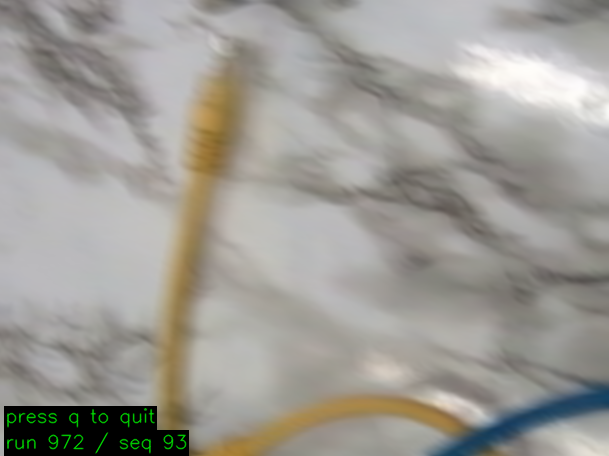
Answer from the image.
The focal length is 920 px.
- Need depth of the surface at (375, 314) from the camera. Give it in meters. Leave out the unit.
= 0.276
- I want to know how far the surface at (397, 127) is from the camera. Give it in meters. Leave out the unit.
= 0.272
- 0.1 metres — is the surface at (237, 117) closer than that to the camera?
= nope
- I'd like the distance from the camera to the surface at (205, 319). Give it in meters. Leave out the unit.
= 0.318
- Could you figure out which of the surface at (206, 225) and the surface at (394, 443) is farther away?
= surface at (206, 225)
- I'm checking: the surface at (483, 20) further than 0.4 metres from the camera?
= nope
